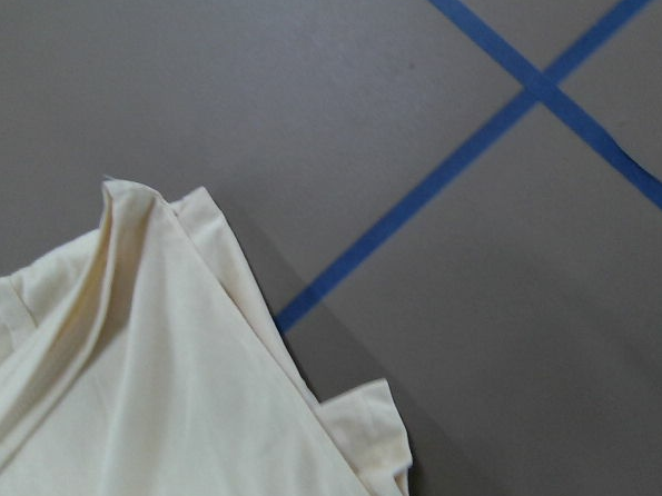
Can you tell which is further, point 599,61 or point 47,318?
point 47,318

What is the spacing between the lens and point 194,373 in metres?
0.25

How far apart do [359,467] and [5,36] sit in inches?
13.04

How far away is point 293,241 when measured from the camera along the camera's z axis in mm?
261

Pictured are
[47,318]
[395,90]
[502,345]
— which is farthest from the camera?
[47,318]

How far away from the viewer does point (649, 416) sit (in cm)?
21.2

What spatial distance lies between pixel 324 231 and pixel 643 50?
16.8cm

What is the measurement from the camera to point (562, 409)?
0.723 feet

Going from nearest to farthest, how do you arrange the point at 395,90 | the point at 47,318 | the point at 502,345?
1. the point at 502,345
2. the point at 395,90
3. the point at 47,318

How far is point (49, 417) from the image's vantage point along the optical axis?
0.926 feet

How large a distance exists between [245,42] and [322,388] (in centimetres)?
18.8

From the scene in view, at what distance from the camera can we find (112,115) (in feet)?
0.97

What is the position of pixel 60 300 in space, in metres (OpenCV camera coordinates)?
(-0.150, 0.029, 0.288)

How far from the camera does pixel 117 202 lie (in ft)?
0.90

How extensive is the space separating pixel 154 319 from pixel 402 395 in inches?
5.12

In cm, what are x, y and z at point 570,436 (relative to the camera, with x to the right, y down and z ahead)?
(10.3, 8.1, 21.8)

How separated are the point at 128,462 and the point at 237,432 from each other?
6.6 cm

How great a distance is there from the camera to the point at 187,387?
0.827ft

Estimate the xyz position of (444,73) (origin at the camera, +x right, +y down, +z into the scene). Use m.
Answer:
(0.056, -0.085, 0.252)

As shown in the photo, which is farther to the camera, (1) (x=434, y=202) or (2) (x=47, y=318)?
(2) (x=47, y=318)

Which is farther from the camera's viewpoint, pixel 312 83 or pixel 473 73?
pixel 312 83

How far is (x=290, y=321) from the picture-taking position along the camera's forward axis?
257mm

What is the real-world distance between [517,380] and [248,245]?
145mm
